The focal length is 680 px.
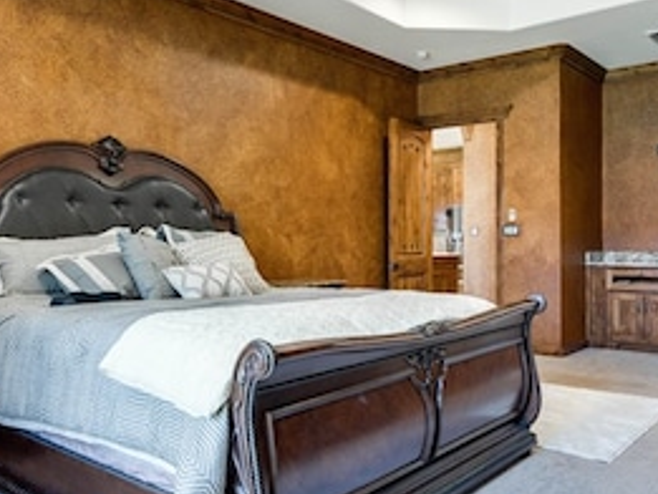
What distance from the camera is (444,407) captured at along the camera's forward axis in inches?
111

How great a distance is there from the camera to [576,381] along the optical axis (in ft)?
17.2

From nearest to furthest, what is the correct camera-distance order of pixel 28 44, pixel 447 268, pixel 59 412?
pixel 59 412
pixel 28 44
pixel 447 268

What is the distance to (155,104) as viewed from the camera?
15.2 feet

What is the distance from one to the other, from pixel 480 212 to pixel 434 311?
18.2ft

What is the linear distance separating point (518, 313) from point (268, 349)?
6.30ft

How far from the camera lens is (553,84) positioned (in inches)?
247

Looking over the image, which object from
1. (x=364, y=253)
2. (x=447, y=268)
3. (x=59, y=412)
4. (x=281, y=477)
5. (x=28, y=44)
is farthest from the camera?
(x=447, y=268)

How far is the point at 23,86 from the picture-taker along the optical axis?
12.9ft

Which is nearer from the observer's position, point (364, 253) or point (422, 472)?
point (422, 472)

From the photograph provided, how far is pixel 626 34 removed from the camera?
5873 mm

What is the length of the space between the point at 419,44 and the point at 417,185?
56.9 inches

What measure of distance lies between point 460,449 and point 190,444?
1.41 metres

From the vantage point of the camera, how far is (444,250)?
10.7 m

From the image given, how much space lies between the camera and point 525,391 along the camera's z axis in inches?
137

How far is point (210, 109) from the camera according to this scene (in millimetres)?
5005

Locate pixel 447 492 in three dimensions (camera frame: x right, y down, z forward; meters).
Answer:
(0.48, 0.99, 2.79)

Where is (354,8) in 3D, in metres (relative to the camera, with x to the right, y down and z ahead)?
(0.20, -1.84, 5.24)

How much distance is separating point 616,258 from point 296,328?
5.50m

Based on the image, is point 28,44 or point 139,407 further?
point 28,44

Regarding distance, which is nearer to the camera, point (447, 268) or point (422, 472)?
point (422, 472)

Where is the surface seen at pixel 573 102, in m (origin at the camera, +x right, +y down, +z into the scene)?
(2.35, -1.39, 6.54)

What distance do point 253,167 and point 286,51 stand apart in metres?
1.08
